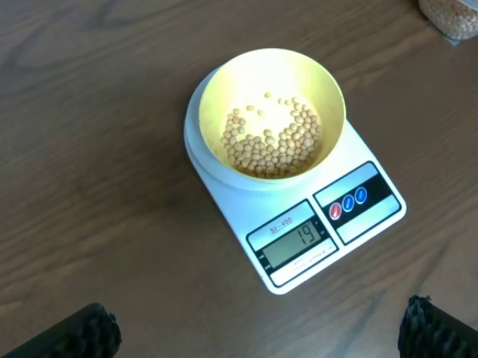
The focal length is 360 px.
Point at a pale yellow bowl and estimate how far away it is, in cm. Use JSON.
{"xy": [277, 71], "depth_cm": 31.9}
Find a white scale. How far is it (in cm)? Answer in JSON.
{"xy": [302, 221], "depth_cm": 32.7}
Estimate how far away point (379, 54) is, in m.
0.400
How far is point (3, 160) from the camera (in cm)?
37.1
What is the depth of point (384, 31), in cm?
40.9
